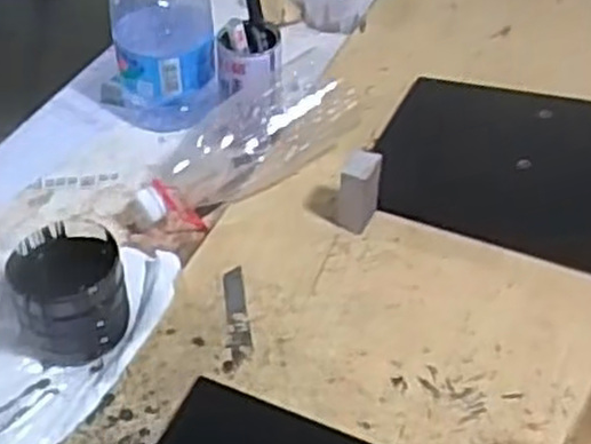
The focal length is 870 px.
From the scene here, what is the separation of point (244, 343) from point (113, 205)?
0.771 feet

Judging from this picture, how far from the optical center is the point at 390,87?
1.013 metres

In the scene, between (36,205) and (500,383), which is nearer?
(500,383)

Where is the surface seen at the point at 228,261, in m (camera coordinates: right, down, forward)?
(-0.062, 0.036, 0.793)

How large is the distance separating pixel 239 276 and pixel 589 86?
1.772ft

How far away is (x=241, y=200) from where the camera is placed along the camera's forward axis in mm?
855

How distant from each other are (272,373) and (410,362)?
11.3 cm

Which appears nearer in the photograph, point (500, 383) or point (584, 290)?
point (500, 383)

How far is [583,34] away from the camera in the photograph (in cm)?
115.4

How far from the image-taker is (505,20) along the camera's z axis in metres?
1.151

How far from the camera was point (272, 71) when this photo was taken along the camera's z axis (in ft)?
2.890

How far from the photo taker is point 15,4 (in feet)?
6.863

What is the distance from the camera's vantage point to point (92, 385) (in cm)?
68.9

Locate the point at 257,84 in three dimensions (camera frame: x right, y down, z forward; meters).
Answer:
(-0.038, -0.140, 0.881)

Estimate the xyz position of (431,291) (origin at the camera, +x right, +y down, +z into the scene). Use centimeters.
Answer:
(11.9, 6.0, 78.0)

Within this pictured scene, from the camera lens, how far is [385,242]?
32.35 inches

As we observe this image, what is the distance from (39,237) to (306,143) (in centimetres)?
28.2

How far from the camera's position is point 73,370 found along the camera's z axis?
706 millimetres

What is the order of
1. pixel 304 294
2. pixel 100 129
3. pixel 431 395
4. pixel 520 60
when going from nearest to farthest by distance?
pixel 431 395, pixel 304 294, pixel 100 129, pixel 520 60

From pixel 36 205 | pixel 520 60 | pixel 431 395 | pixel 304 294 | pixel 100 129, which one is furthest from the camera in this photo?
pixel 520 60

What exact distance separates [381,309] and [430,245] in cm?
9.5

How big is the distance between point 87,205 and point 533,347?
17.35 inches
